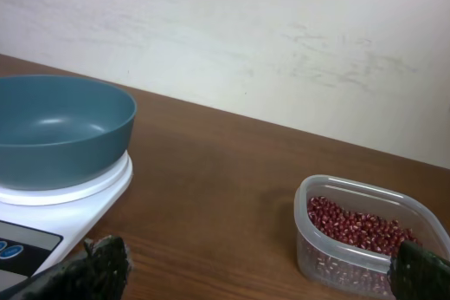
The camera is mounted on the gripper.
Suppose the scale at (x=41, y=220) gets bumped rightward in the photo. Does that move it toward the centre? Yes
If a hand at the photo's centre retreats from the scale at (x=41, y=220), does it go right or left? Right
